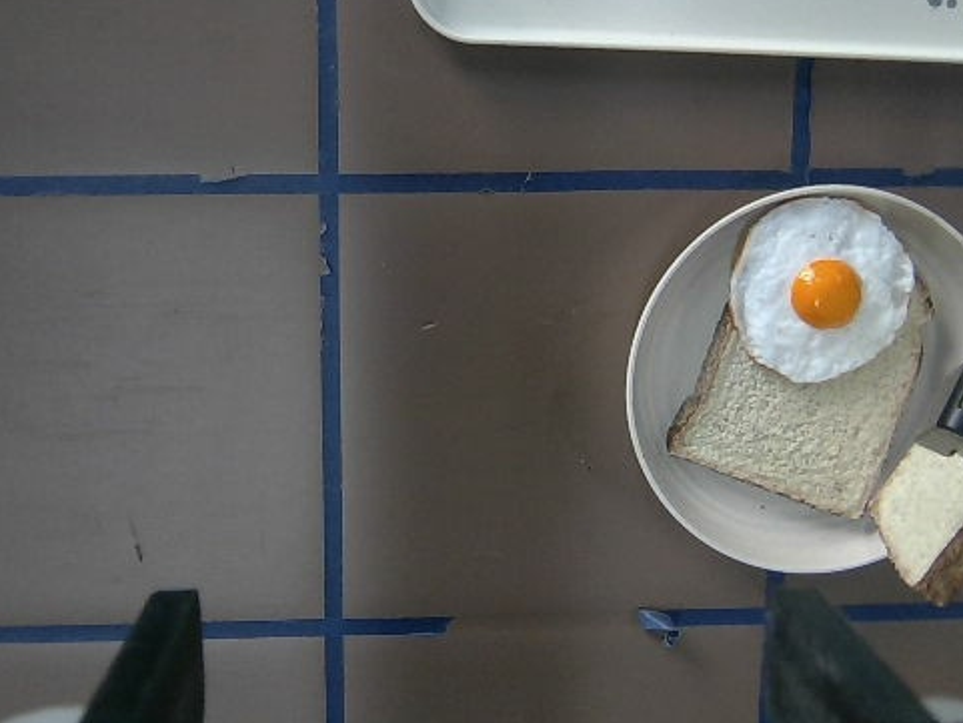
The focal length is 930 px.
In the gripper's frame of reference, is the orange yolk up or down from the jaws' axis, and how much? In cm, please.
Up 1.9 cm

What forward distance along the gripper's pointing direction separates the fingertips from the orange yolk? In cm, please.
Approx. 28.9 cm

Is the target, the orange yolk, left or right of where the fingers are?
Right

